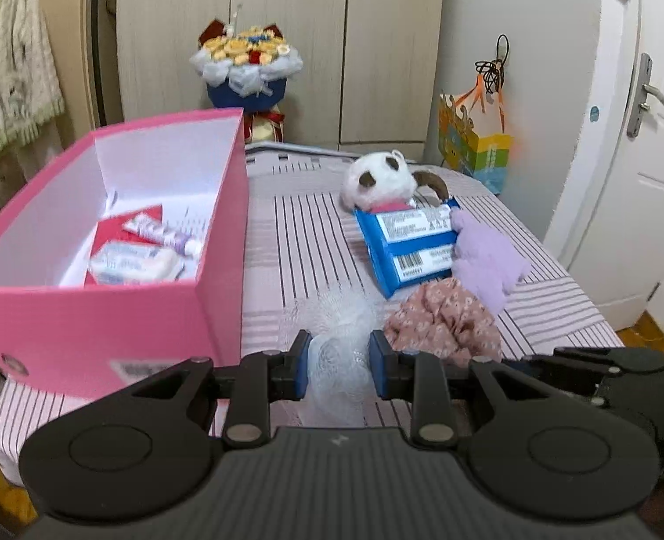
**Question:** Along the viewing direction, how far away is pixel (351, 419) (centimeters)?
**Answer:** Looks like 13.9 cm.

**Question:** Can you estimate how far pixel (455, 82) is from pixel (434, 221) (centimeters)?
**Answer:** Looks like 89.6 cm.

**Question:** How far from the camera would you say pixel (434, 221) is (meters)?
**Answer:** I'd estimate 0.312 m.

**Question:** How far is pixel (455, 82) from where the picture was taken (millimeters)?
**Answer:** Approximately 918 mm.

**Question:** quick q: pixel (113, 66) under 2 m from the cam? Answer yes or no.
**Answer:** Yes

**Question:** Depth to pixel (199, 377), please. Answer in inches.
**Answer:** Estimated at 3.3 in.

